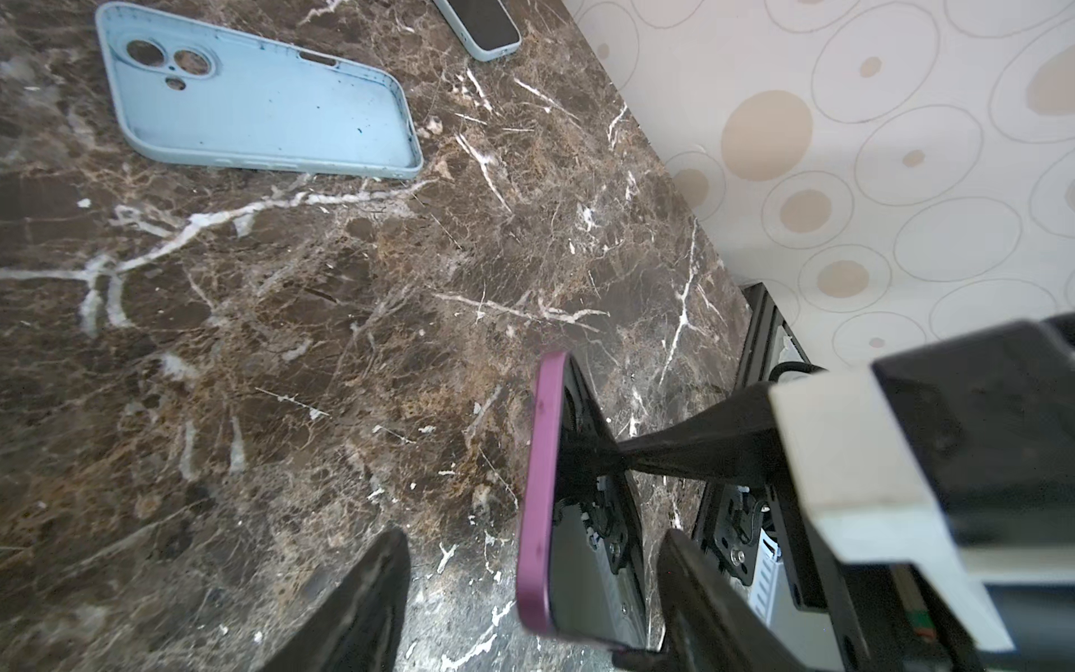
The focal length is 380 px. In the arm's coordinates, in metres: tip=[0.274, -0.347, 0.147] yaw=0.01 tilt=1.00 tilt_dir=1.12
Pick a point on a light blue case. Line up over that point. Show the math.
Light blue case: at (285, 108)
Spot straight below the gripper: (529, 553)
Error right in the picture ≈ -0.088 m
Error up in the picture ≈ 0.214 m
Picture right, in the arm's axes = (cos(yaw), sin(yaw)) = (cos(0.01), sin(0.01)) = (1.000, 0.010)
Picture up, in the arm's axes = (-sin(yaw), cos(yaw)) = (-0.010, 1.000)
Move = error right × picture right + error up × picture up = -0.088 × (1.000, 0.010) + 0.214 × (-0.010, 1.000) = (-0.090, 0.213) m
New position = tip + move = (0.274, -0.347) + (-0.090, 0.213) = (0.184, -0.134) m
Distance to move = √((-0.090)² + 0.213²) = 0.231 m
Lined up already (within 0.02 m)? 0.231 ≥ 0.02, so no
